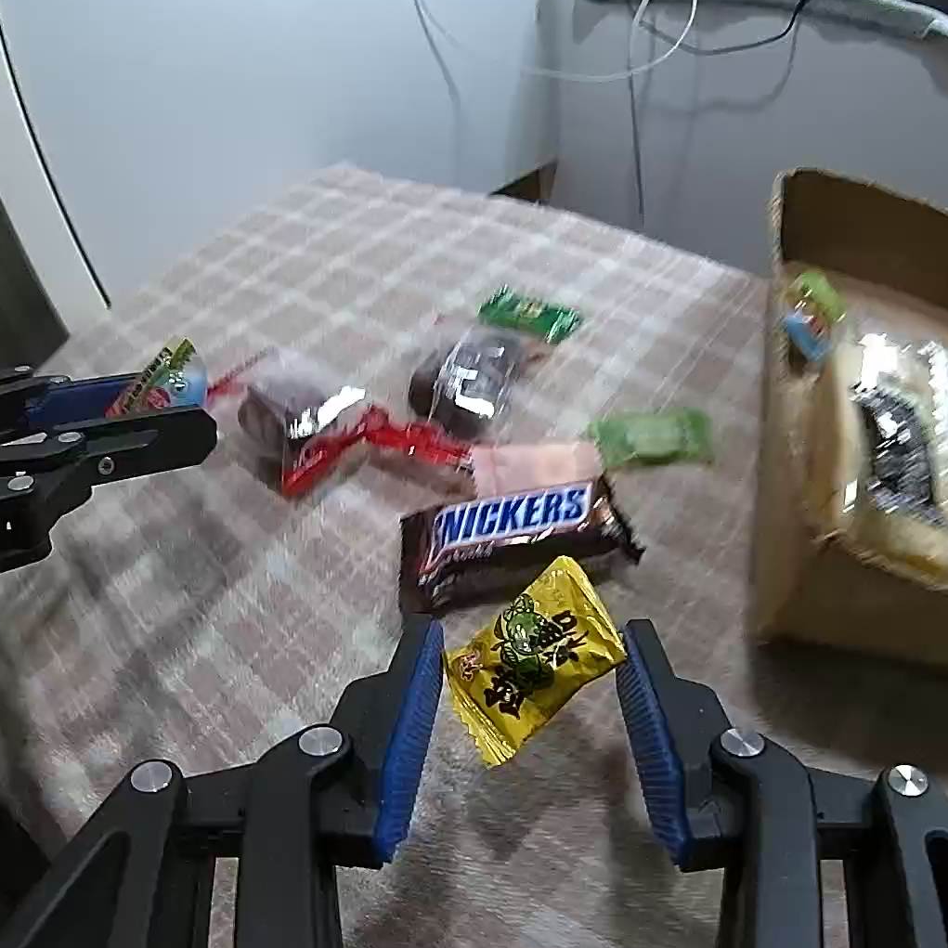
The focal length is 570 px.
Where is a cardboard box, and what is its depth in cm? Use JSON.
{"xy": [903, 259], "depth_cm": 26.2}
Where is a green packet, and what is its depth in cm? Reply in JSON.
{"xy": [507, 310], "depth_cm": 26.7}
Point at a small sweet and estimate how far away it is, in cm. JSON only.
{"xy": [553, 641], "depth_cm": 11.7}
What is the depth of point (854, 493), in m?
0.146
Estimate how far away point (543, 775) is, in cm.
14.3
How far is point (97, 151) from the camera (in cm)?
27.0
